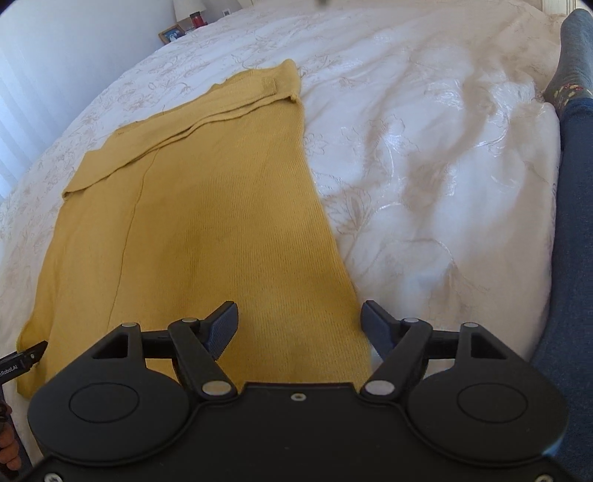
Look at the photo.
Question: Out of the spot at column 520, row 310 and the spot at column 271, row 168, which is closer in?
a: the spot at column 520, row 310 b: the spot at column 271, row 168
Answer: a

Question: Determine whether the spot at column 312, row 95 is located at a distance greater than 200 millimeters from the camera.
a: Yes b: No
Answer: a

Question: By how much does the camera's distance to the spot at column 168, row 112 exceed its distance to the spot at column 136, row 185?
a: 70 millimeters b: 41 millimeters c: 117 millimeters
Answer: c

